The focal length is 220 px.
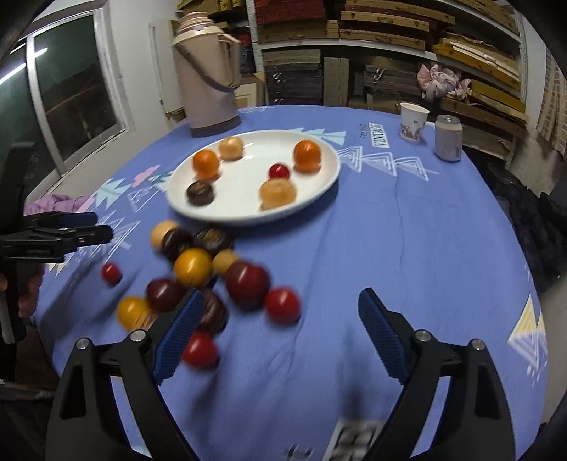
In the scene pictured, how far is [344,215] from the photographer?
0.256m

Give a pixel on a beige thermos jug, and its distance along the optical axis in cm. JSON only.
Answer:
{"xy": [209, 78], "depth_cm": 41.7}

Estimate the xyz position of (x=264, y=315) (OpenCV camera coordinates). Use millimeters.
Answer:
(-14, 71, 179)

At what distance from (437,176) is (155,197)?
506 mm

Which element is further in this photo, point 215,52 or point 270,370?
point 215,52

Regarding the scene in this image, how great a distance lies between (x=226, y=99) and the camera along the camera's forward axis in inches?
19.71

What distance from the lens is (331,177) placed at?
0.875 ft

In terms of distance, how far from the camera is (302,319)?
0.173m

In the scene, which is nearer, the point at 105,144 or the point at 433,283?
the point at 433,283

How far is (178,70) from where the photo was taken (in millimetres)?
419

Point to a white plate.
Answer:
[247, 209]

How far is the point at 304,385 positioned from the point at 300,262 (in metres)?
0.118

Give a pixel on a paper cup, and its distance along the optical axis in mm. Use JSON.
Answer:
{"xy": [413, 122], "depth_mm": 376}

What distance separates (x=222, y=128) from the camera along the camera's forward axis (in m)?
0.542

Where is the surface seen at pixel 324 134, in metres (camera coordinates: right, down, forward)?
(0.102, -0.227, 0.454)

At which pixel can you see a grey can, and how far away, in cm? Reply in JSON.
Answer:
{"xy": [448, 138], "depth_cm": 30.8}

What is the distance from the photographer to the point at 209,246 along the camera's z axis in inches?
8.35

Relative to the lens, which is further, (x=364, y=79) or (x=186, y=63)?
(x=364, y=79)

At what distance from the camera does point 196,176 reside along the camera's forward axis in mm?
343

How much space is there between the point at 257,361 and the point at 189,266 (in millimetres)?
101

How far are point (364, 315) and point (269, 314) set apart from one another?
0.082 m
